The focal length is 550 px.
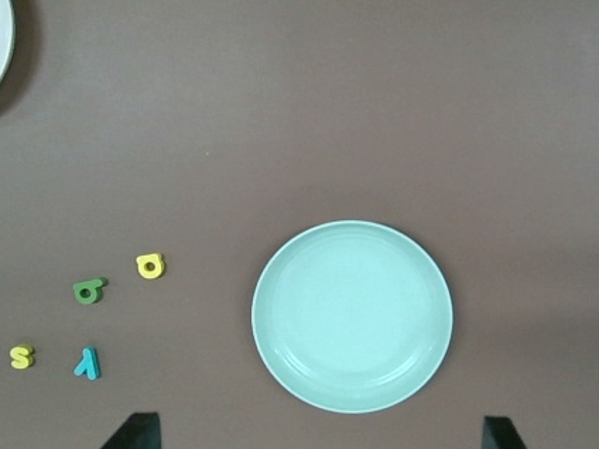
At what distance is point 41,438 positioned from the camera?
0.634 m

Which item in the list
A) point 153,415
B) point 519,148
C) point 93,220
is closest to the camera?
point 153,415

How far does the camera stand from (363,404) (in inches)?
21.81

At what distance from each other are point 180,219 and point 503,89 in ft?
1.134

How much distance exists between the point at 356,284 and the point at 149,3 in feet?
1.115

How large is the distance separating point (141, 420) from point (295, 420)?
0.470 metres

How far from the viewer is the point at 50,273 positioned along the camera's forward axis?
1.976ft

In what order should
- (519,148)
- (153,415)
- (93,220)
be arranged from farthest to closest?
(93,220) > (519,148) > (153,415)

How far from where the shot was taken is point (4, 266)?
60.8 centimetres

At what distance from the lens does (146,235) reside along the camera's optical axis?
58.1cm

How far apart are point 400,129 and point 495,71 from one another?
4.15 inches

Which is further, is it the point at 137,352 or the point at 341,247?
the point at 137,352

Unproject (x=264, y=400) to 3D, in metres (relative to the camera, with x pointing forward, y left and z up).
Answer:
(0.590, 0.036, -0.188)

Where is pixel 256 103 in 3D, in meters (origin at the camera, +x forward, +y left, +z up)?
(0.544, 0.041, 0.118)

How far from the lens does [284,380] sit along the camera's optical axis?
0.559 metres

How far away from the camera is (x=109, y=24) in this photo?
554 millimetres

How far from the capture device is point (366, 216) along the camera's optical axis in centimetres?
54.4

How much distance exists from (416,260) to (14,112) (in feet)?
1.401

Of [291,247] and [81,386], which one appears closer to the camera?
[291,247]

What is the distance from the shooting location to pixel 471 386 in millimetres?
553

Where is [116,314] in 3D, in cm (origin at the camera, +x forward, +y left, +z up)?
(59.9, 19.1, -9.5)

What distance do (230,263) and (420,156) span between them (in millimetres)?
220

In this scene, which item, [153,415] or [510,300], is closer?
[153,415]
